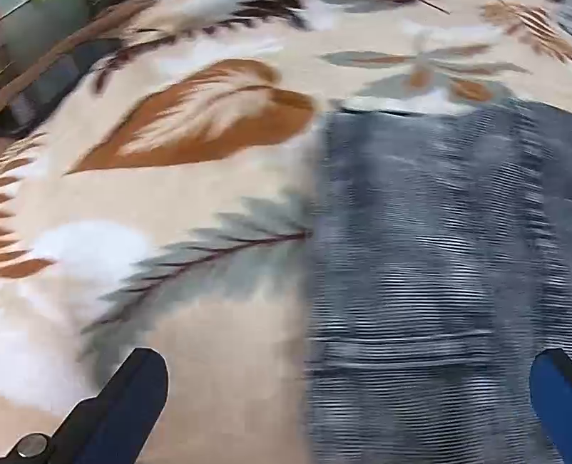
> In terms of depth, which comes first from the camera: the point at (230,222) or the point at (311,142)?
point at (230,222)
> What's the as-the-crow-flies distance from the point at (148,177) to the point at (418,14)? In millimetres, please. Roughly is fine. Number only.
339
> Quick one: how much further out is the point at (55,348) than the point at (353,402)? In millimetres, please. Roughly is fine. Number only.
46
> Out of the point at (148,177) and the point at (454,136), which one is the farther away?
point at (148,177)
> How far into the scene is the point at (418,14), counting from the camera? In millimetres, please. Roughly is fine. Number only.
414
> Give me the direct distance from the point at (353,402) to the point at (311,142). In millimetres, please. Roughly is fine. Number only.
170
